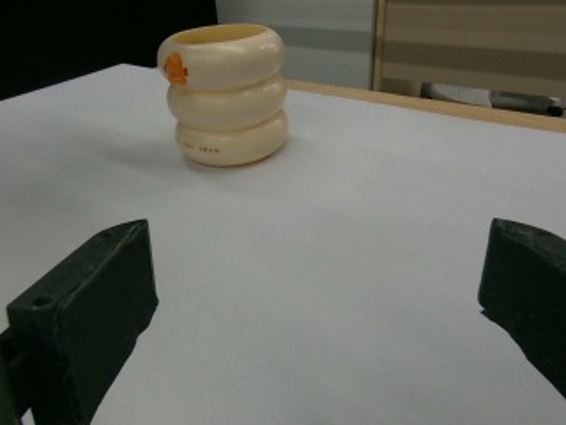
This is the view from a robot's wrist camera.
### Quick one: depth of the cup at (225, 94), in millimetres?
~293 millimetres

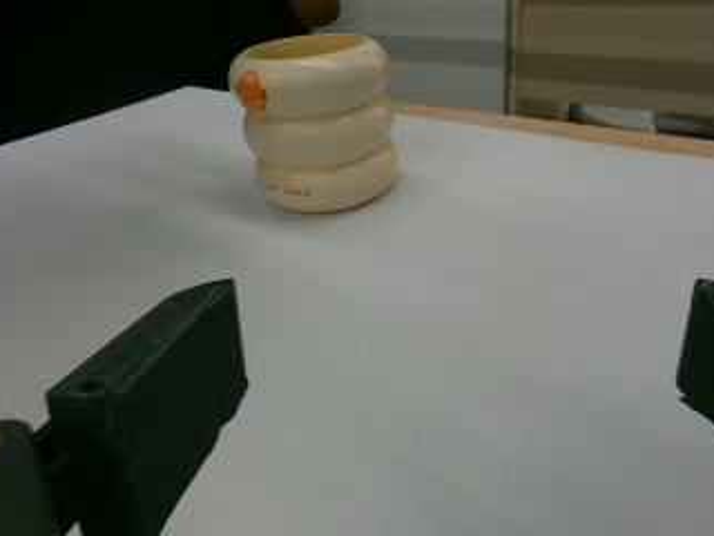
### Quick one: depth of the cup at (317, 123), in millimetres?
~294 millimetres

